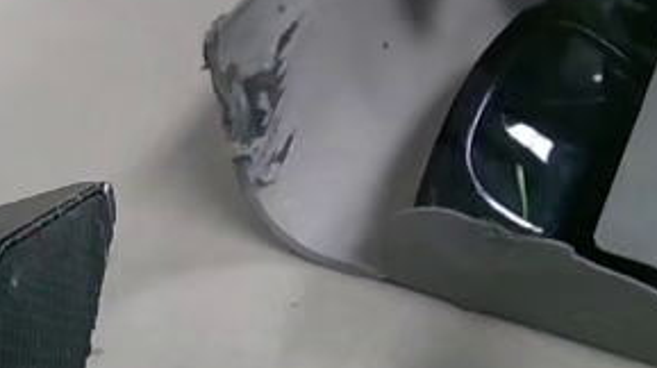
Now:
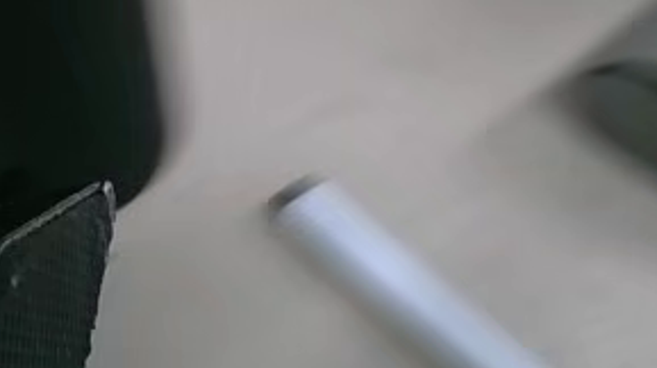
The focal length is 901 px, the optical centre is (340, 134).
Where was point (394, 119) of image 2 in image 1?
[177, 335]
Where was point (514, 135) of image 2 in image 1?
[329, 307]
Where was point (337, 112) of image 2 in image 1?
[103, 349]
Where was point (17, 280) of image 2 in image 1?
on the gripper
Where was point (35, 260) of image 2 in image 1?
on the gripper
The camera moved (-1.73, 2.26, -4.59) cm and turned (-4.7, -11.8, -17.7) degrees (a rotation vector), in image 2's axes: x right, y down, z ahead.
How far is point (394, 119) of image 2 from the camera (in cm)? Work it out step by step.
In image 1: (177, 335)
Lens distortion: small
Corrected for the turn = (177, 335) rotated by (4.7, 11.8, 17.7) degrees = (322, 227)
Shift in y = 227 - 119 = 108 px
Pixels from centre = 227 - 134 = 93 px
Depth = (focal length × move down - pixels from centre × move ahead) / shift = (901 × 2.26 - 93 × (-4.59)) / 108 = (2036.26 - (-426.87)) / 108 = 2463.13 / 108 = 22.8 cm
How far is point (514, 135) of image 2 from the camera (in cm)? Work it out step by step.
In image 1: (329, 307)
Lens distortion: small
Corrected for the turn = (329, 307) rotated by (4.7, 11.8, 17.7) degrees = (472, 251)
Shift in y = 251 - 135 = 116 px
Pixels from centre = 251 - 134 = 117 px
Depth = (focal length × move down - pixels from centre × move ahead) / shift = (901 × 2.26 - 117 × (-4.59)) / 116 = (2036.26 - (-537.03)) / 116 = 2573.29 / 116 = 22.2 cm
